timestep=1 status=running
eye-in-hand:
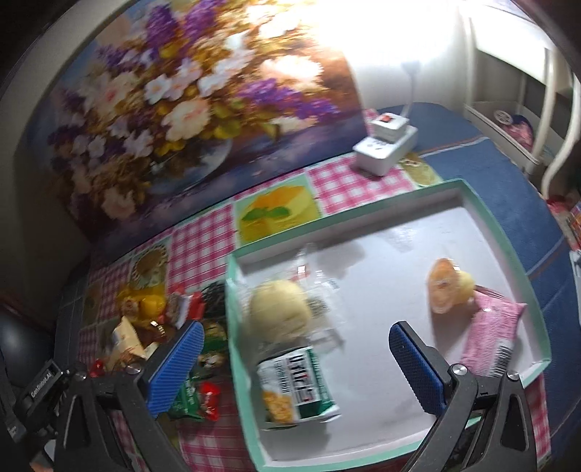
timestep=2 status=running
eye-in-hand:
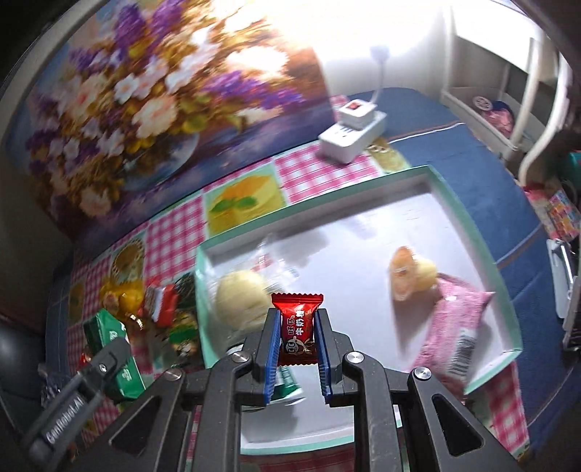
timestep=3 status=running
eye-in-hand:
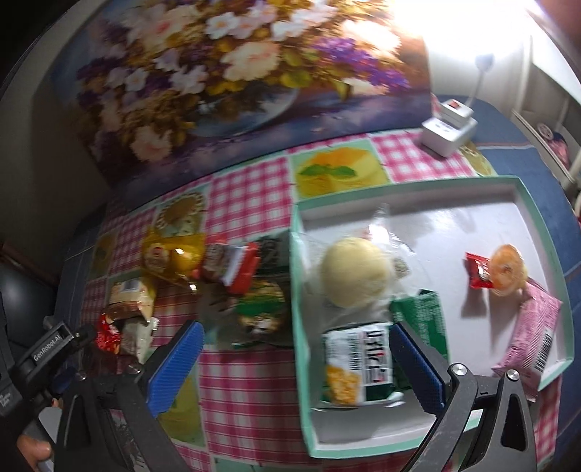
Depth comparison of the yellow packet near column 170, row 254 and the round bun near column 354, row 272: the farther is the yellow packet.
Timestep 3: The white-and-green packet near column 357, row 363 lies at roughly 143 millimeters from the camera.
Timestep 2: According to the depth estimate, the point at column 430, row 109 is 294 millimeters from the camera.
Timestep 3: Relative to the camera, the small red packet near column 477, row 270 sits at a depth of 152 millimeters.
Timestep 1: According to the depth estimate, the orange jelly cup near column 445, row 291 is 153 millimeters from the camera.
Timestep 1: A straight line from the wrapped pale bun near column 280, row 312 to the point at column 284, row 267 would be 74 millimeters long.
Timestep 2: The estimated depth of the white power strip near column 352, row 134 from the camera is 256 millimeters.
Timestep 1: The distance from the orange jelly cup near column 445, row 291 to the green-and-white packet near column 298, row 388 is 144 millimeters.
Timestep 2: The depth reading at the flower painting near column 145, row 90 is 189 millimeters.
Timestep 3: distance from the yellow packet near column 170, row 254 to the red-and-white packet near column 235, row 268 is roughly 92 millimeters
